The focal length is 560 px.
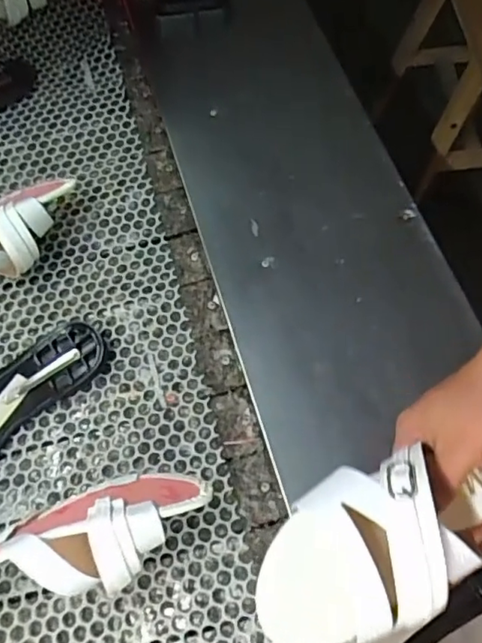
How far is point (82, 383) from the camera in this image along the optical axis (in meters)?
0.57

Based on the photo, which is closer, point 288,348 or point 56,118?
point 288,348

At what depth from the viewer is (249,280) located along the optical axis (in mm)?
594

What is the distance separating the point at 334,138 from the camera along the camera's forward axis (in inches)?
25.62

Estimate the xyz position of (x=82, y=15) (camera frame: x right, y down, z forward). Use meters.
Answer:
(-0.231, -0.444, 0.801)

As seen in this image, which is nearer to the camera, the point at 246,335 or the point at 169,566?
the point at 169,566

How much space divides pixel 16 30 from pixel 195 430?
0.65 metres

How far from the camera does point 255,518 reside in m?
0.51

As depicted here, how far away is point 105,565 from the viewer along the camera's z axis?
1.403 feet

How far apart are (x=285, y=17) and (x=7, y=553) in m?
0.67

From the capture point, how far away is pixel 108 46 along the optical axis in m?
0.77

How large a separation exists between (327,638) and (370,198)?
0.44m

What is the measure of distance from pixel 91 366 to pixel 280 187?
28.7 cm

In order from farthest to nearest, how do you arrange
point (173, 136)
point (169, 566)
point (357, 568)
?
point (173, 136) > point (169, 566) > point (357, 568)

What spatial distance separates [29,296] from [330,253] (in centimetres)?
33.7

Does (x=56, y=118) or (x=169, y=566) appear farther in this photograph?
(x=56, y=118)

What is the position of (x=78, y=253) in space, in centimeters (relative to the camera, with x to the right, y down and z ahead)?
(-18.9, -7.9, 64.0)

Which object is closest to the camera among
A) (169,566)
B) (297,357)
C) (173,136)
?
(169,566)

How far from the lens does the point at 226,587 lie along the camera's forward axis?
487mm

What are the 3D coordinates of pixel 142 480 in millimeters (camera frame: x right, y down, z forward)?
(-89, 142, 496)

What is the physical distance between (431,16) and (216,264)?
1.10m

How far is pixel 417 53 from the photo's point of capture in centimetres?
144.6

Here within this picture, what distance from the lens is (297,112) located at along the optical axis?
662mm
